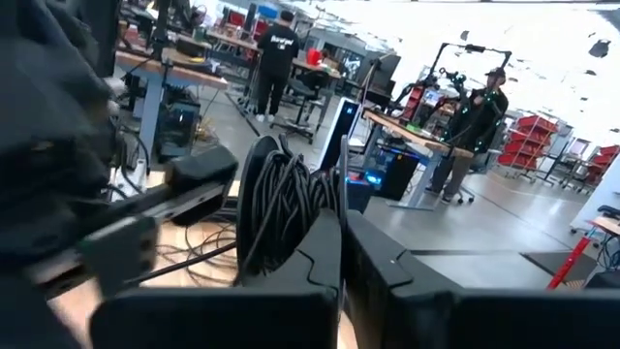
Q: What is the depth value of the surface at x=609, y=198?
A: around 445.4cm
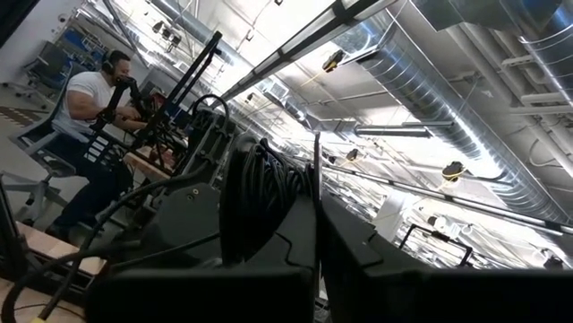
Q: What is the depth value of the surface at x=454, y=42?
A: around 252.3cm
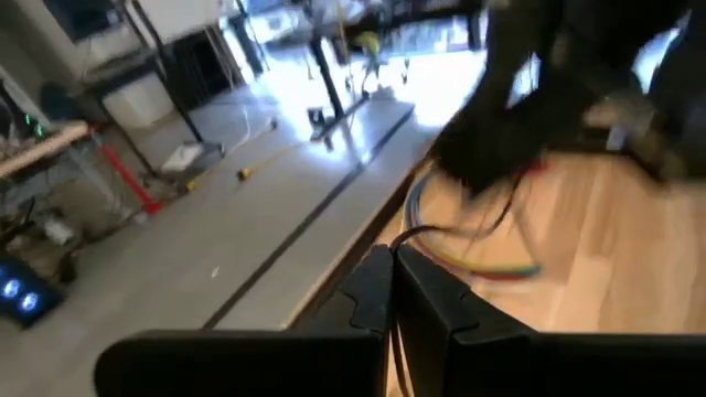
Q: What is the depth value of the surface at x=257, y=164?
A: around 293.3cm
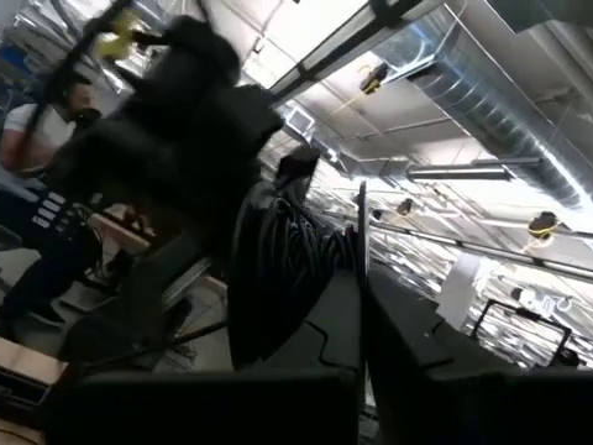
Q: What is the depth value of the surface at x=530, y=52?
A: around 251.3cm
